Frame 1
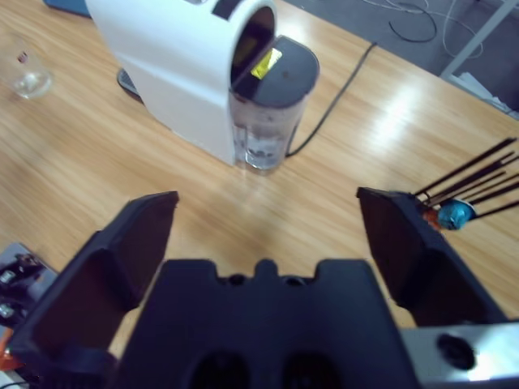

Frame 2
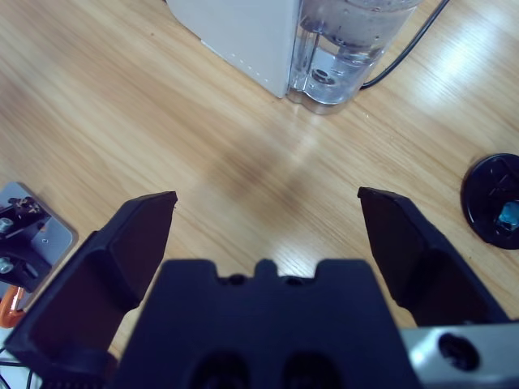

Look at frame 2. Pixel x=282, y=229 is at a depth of 0.274 m.
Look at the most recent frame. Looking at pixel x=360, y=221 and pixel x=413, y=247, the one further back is pixel x=360, y=221.
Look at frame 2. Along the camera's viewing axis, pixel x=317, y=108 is 0.276 m out.
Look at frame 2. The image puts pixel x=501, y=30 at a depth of 0.296 m.
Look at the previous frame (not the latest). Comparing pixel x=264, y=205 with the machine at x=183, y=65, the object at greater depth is pixel x=264, y=205.
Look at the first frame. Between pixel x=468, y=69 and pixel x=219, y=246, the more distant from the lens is pixel x=468, y=69.
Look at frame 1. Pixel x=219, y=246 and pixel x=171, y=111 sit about 0.212 m from each other.
